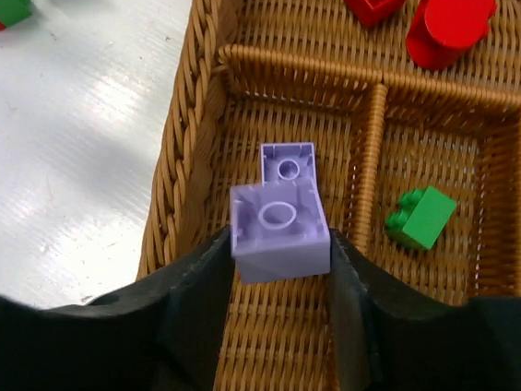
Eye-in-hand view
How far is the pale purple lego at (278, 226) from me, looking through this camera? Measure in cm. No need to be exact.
13 centimetres
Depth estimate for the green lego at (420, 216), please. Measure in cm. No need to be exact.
20 centimetres
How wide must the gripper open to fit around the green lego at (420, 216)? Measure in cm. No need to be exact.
3 centimetres
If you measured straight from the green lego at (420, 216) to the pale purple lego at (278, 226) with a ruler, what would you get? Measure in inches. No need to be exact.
4 inches
